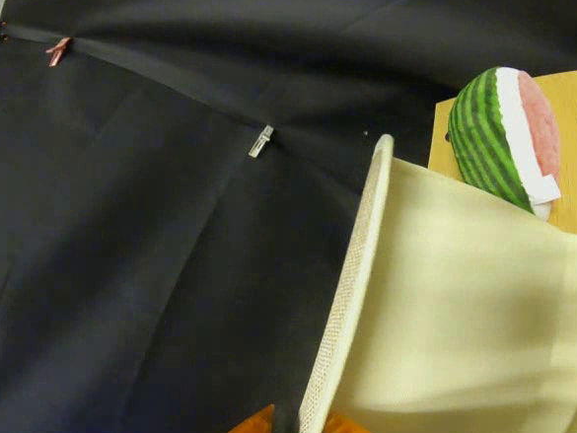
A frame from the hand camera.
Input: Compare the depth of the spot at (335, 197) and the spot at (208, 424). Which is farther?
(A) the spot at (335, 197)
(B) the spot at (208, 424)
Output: A
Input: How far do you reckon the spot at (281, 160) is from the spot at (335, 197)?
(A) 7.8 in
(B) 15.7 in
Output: A
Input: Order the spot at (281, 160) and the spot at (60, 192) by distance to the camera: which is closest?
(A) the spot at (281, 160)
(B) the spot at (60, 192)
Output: B
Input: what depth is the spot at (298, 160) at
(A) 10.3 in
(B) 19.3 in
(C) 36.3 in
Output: C
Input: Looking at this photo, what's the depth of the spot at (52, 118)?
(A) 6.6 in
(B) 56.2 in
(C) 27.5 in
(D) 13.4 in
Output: C
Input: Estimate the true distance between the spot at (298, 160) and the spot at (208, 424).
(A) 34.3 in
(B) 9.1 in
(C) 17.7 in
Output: A
